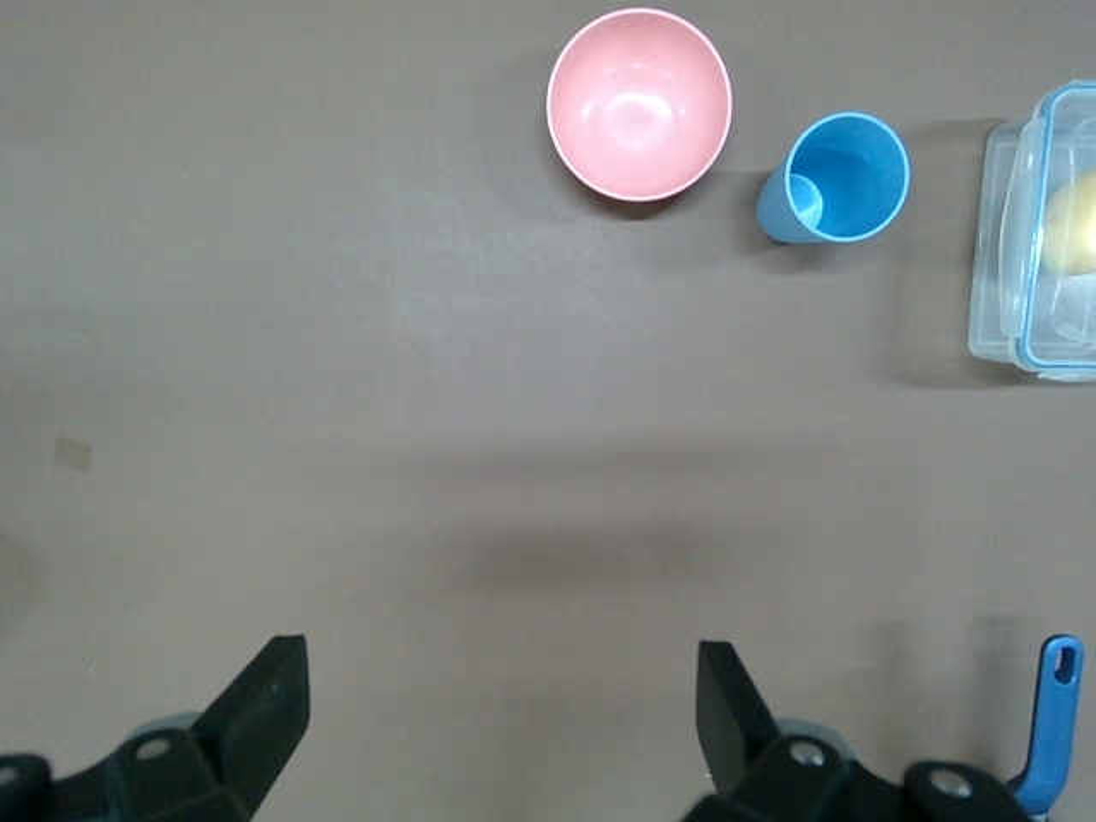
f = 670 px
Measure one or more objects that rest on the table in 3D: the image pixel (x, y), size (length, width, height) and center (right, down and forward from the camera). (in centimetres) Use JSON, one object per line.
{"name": "blue cup", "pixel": [845, 178], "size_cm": [8.4, 8.2, 10.5], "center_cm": [20.0, -16.4, 49.3]}
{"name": "pink bowl", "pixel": [639, 101], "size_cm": [13.4, 12.9, 5.2], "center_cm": [6.8, -22.9, 51.1]}

